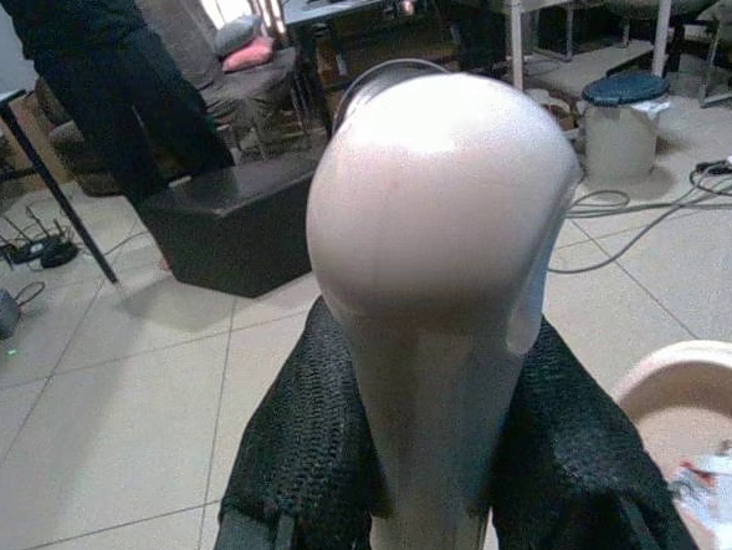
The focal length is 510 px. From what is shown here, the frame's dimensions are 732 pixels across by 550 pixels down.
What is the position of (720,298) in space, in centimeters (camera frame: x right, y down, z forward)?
(74.0, 4.8, 103.4)

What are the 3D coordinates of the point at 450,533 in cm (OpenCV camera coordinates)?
(1.3, 3.9, 7.7)

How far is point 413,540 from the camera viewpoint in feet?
0.257

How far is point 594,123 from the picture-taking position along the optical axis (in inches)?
55.92

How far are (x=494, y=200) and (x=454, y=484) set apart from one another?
38 mm

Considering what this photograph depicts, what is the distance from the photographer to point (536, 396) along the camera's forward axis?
65 mm

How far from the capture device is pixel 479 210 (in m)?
0.065

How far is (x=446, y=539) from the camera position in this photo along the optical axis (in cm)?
7.7

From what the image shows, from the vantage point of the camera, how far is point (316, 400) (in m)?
0.062

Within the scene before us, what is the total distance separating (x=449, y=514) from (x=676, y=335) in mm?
1097

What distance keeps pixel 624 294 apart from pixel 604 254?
0.518 feet

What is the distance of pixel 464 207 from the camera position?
0.065 metres

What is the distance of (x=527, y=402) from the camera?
0.065m

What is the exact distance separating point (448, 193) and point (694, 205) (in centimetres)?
150.8

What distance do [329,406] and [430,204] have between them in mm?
28

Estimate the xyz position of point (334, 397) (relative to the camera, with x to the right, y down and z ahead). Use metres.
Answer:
(-0.004, 0.015, 0.062)

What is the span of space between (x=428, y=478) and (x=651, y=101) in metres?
1.548

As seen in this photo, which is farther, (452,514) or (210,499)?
(210,499)

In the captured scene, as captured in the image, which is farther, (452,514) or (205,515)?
(205,515)

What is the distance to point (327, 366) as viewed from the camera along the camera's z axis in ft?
0.213
